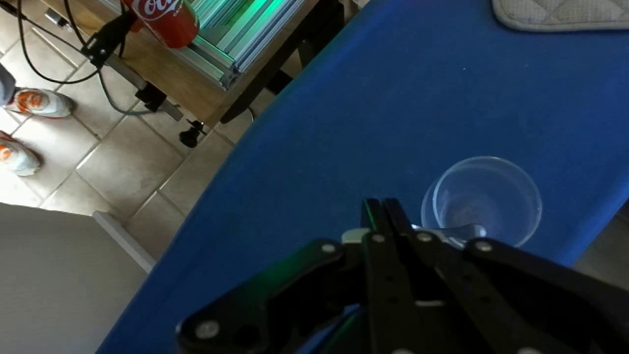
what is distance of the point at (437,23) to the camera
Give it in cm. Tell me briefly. The camera sees the point at (437,23) at a depth of 42.4 cm.
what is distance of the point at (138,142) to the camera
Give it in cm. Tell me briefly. The camera sees the point at (138,142) at a depth of 139.7 cm.
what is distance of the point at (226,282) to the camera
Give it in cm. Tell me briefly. The camera sees the point at (226,282) at a depth of 36.7 cm.
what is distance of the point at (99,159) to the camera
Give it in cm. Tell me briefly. The camera sees the point at (99,159) at a depth of 139.5 cm.
